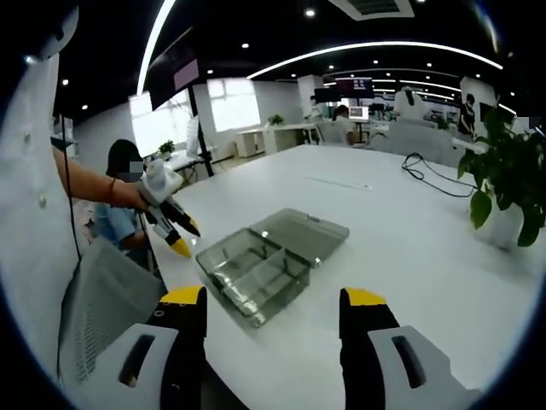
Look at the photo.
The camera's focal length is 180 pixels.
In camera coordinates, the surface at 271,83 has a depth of 530.3 cm.
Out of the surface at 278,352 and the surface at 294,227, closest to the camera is the surface at 278,352.
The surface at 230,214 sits 50.5 cm from the camera.
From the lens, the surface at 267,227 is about 36.9 cm away.
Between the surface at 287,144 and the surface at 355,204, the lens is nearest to the surface at 355,204.
